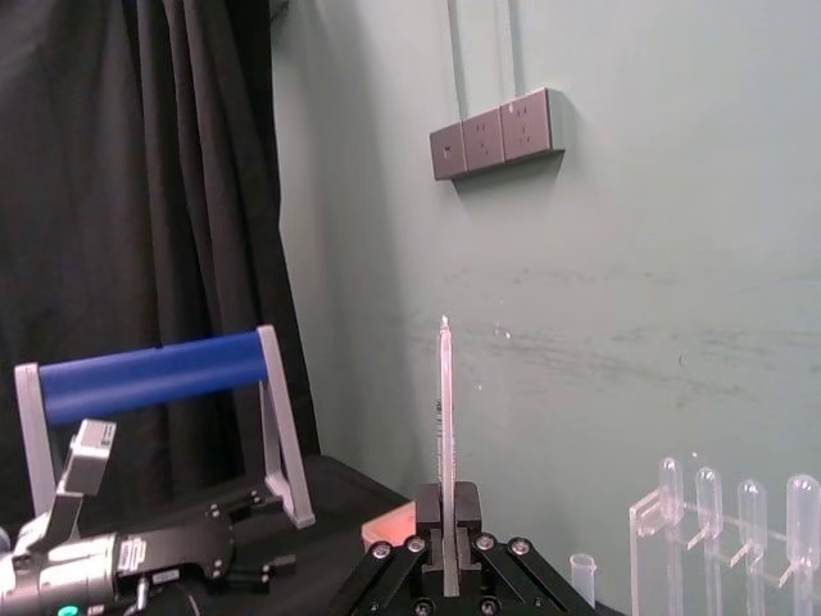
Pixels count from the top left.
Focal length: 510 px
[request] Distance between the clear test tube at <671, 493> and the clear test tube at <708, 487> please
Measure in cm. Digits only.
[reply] 2.5
